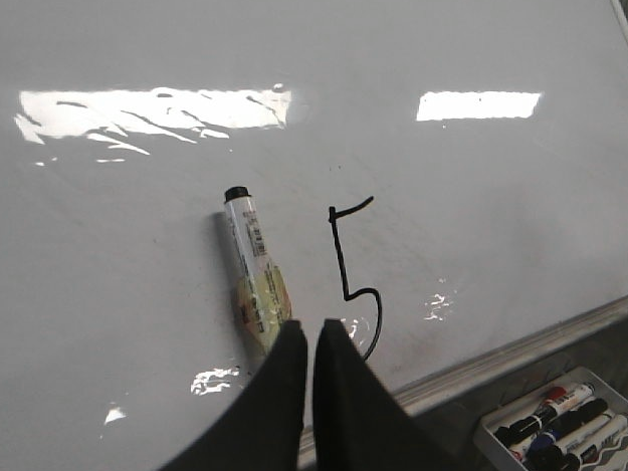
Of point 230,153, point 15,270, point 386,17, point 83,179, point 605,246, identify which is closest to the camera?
point 15,270

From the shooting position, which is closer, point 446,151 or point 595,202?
point 446,151

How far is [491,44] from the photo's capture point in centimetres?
45.5

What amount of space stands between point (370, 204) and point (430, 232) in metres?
0.056

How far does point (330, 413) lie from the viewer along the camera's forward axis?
83mm

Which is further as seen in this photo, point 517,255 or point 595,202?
point 595,202

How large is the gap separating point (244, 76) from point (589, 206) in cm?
35.9

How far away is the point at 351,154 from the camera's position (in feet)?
1.126

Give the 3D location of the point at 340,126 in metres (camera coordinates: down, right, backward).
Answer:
(-0.077, 0.018, -0.343)

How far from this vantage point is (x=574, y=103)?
50.7cm

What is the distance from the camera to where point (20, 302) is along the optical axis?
0.741ft

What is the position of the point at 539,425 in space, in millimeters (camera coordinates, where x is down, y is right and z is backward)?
(194, 230, -520)

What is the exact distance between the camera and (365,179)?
34.5 cm

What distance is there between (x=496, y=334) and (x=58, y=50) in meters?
0.339

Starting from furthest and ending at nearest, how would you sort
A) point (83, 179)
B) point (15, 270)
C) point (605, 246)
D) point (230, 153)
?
point (605, 246) > point (230, 153) > point (83, 179) > point (15, 270)

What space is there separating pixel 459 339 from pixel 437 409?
2.09 inches

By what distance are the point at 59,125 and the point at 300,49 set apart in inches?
6.54

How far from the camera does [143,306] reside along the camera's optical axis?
0.824ft

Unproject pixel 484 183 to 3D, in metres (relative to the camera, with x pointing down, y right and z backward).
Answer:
(-0.043, 0.141, -0.409)

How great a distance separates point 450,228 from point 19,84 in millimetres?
290

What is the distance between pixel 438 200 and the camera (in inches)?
14.85

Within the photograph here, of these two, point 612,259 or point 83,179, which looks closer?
point 83,179

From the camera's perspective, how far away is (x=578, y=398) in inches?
22.49
